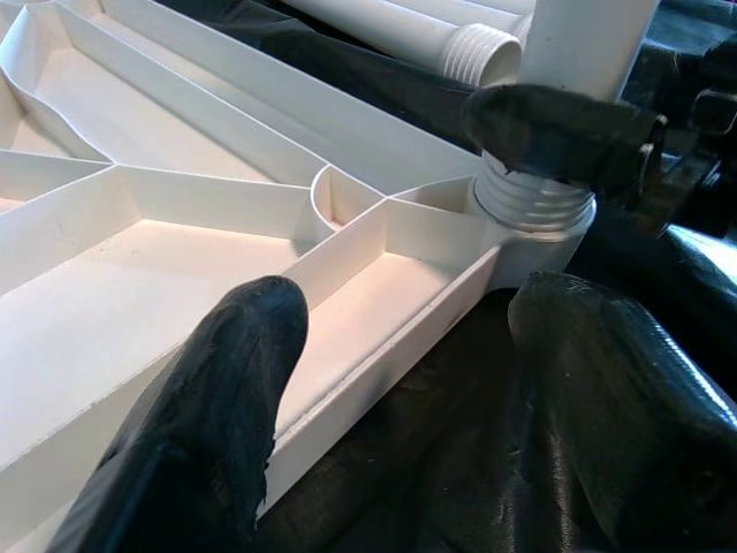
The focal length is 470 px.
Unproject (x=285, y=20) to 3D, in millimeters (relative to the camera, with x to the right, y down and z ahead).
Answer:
(-66, -191, 348)

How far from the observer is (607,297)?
75 millimetres

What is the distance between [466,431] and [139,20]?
1.175 ft

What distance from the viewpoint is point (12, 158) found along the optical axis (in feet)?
0.693

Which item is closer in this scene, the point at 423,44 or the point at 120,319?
the point at 120,319

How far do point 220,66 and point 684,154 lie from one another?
0.262 m

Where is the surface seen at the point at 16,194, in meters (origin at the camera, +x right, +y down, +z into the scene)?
(-0.168, -0.038, 0.218)

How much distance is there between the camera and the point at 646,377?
2.42 inches

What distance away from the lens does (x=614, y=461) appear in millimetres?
66

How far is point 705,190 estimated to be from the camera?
0.471 feet

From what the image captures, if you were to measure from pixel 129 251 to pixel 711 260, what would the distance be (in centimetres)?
25.3

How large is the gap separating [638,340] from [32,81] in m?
0.372

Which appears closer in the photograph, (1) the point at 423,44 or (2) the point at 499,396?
(2) the point at 499,396

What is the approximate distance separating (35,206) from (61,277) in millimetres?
30

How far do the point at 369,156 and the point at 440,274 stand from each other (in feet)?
0.265

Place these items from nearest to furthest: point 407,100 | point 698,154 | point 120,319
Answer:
1. point 698,154
2. point 120,319
3. point 407,100

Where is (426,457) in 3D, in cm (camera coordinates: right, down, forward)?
(1.7, 6.0, 15.4)

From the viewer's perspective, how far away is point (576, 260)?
0.691ft

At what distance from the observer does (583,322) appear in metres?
0.074

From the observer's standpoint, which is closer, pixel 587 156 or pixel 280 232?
pixel 587 156

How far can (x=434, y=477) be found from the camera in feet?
0.491

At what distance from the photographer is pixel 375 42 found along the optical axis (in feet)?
1.103

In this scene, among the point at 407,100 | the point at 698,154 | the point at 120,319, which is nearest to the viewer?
the point at 698,154
